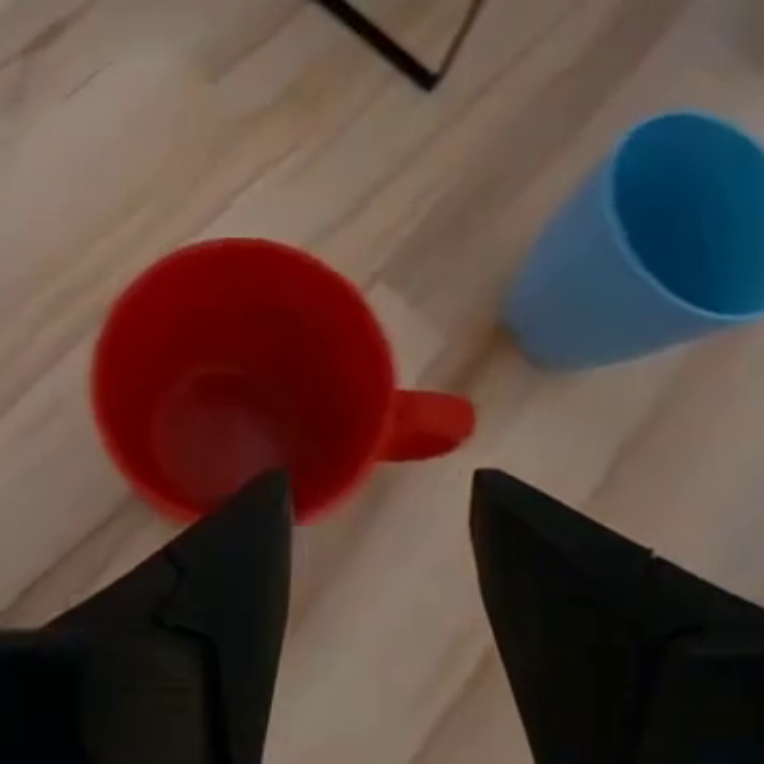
Pushing the light-blue cup near column 665, row 234 away from the red mug near column 240, row 383: right or left, camera view?
right
Suppose a half-photo thumbnail must exclude the red mug near column 240, row 383. Which half, left or right, should it show?
right
If objects were handed over in order from the top of the image to the bottom, which of the red mug near column 240, row 383 or the light-blue cup near column 665, row 234 would be handed over first?
the light-blue cup
If you push the light-blue cup near column 665, row 234 sideways from its right side, as seen from the camera, does it move away from the gripper or toward the gripper?
toward the gripper
